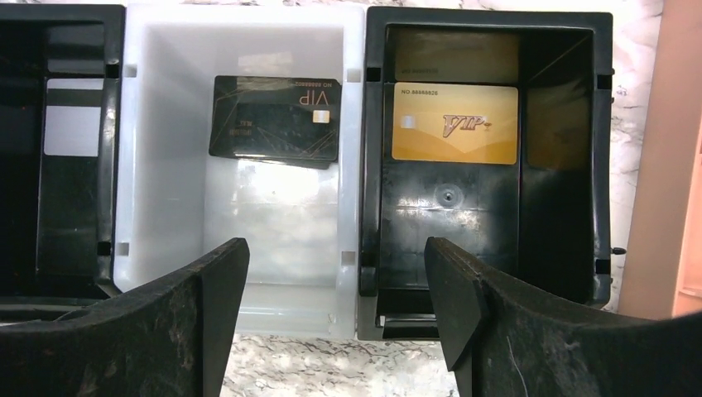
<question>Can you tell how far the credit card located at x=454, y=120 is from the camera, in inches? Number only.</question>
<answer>9.7</answer>
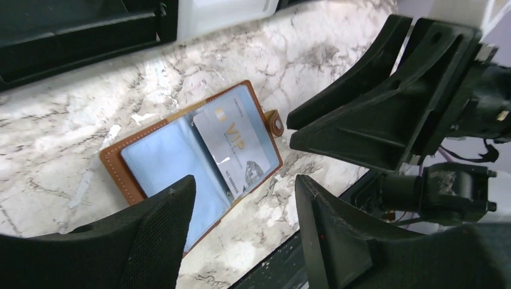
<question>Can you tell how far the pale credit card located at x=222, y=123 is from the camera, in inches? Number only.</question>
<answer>9.4</answer>
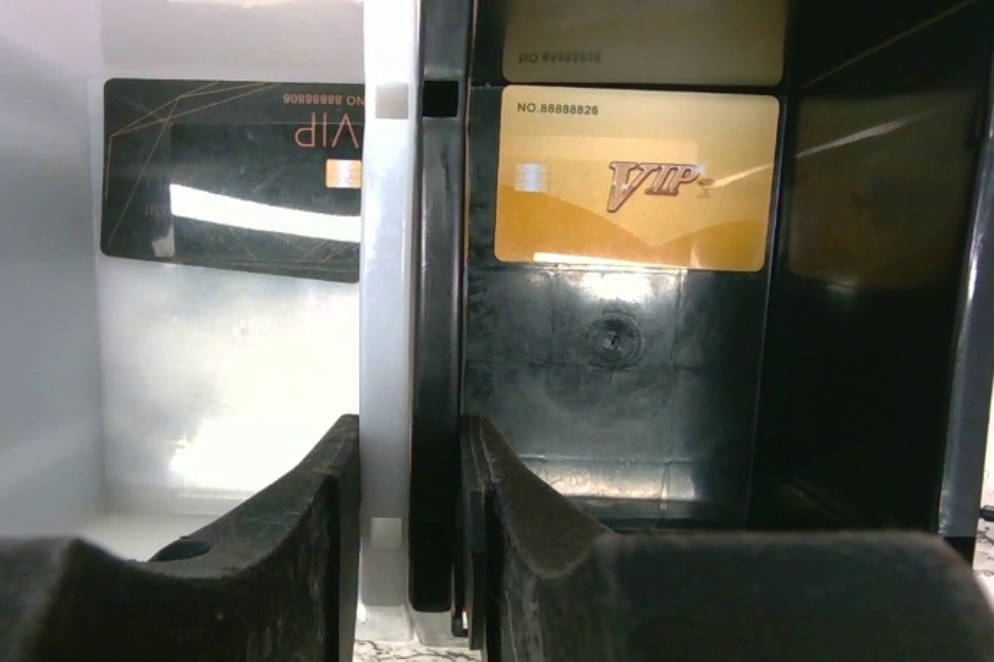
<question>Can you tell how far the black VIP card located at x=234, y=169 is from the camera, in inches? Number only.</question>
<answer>8.5</answer>
